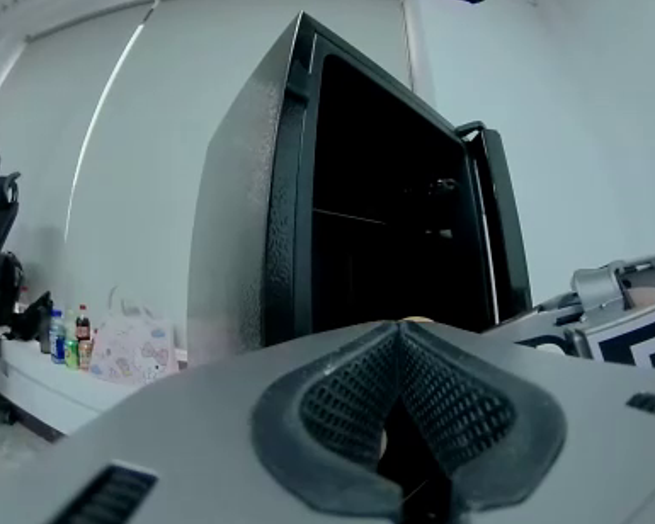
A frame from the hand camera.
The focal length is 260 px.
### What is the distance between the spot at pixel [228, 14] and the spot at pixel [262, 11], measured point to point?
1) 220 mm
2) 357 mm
1

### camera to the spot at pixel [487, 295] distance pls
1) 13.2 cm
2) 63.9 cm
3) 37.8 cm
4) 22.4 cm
3

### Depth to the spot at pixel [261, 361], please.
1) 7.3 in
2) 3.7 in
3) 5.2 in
2

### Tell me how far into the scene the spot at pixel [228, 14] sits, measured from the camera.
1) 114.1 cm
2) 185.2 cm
1

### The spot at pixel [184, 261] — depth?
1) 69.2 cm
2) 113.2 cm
2

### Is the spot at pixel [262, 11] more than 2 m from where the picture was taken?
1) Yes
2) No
2

